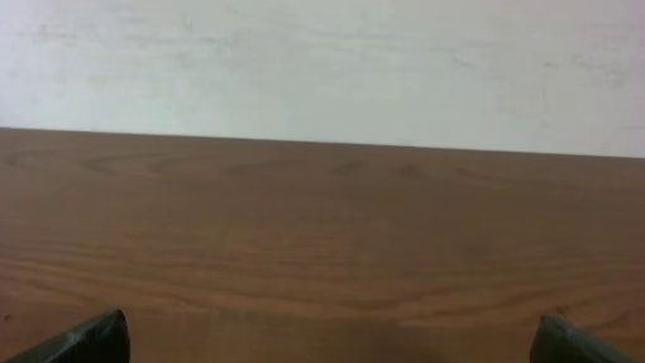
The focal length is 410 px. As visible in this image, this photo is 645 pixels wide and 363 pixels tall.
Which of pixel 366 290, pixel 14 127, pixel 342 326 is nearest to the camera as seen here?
pixel 342 326

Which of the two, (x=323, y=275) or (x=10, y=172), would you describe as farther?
(x=10, y=172)

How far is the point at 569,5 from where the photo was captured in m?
0.517

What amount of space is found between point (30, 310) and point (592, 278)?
0.478 meters

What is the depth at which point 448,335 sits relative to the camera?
0.306m

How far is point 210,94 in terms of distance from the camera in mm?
603

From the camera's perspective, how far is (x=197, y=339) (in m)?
0.299

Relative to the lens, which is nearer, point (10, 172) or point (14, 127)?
point (10, 172)

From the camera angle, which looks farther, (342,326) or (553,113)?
(553,113)

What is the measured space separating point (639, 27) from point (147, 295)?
2.144 ft

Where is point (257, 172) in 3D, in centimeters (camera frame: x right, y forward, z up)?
(-8.4, 53.5, 1.1)

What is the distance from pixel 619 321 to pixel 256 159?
17.24 inches

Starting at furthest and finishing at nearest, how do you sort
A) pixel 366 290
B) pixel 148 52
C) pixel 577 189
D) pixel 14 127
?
pixel 14 127 → pixel 148 52 → pixel 577 189 → pixel 366 290

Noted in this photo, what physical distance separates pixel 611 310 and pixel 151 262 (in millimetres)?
401

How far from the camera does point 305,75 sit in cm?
58.2

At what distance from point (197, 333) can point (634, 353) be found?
0.325 metres

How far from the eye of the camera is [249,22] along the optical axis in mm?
553

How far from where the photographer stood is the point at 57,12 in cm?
56.4

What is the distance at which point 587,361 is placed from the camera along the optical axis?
0.242ft

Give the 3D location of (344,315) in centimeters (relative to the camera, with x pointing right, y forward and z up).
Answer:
(1.8, 32.3, -10.7)

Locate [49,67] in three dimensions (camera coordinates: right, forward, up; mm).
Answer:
(-394, 601, 164)

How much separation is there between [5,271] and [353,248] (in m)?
0.311

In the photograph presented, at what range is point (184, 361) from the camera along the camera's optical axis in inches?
11.11
